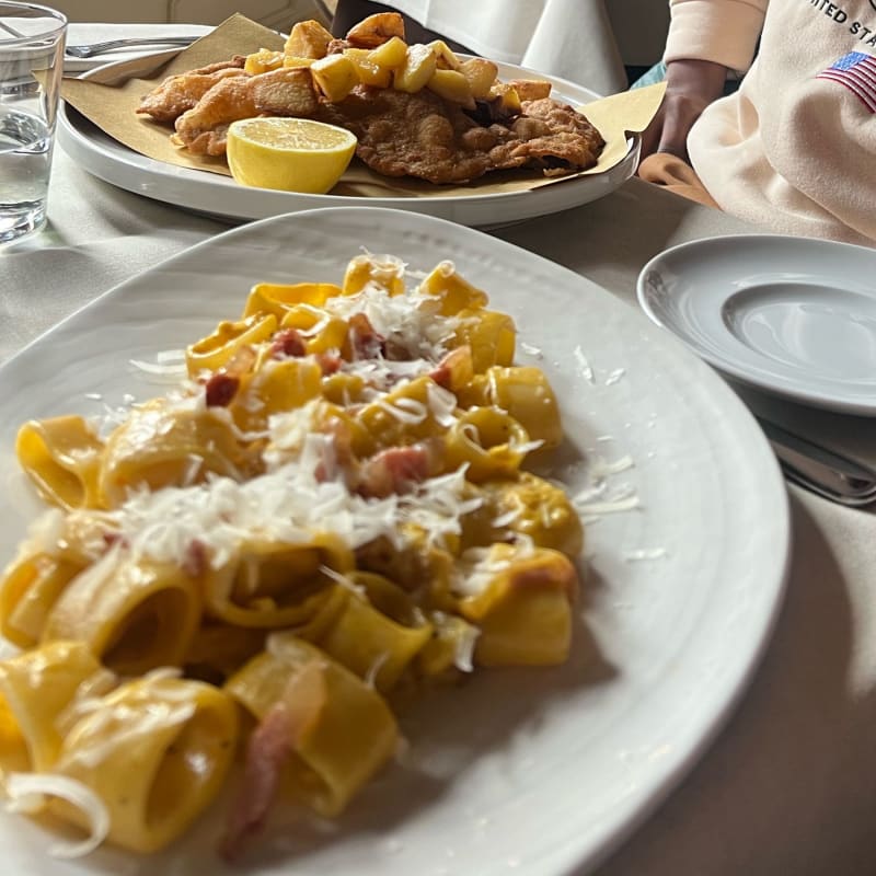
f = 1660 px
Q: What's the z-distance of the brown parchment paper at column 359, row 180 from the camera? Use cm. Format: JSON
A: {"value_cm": 87.5}
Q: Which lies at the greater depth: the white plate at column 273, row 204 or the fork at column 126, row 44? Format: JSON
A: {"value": "fork"}
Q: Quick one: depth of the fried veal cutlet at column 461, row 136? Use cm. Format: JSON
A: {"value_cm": 89.8}
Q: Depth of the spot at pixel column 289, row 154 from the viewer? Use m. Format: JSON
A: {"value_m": 0.823}
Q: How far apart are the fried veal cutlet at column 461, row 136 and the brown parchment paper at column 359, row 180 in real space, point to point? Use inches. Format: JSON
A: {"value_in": 2.6}
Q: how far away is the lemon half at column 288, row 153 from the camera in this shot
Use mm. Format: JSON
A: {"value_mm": 822}
